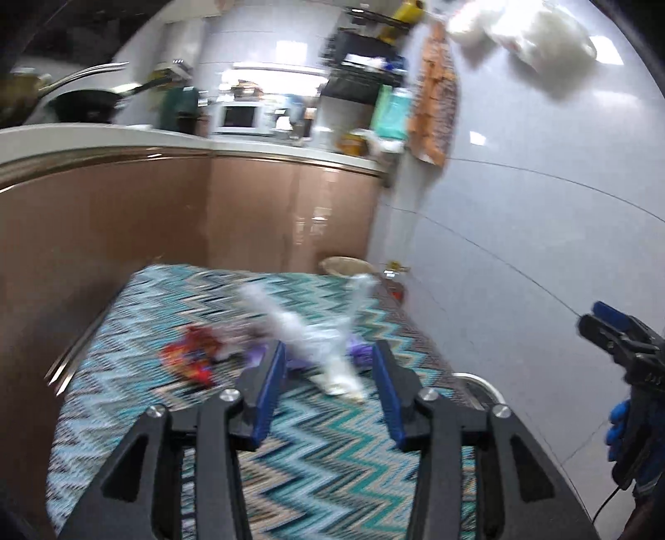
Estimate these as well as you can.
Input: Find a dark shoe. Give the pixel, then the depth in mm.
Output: Dark shoe not visible
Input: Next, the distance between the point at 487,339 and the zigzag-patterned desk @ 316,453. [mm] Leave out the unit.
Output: 699
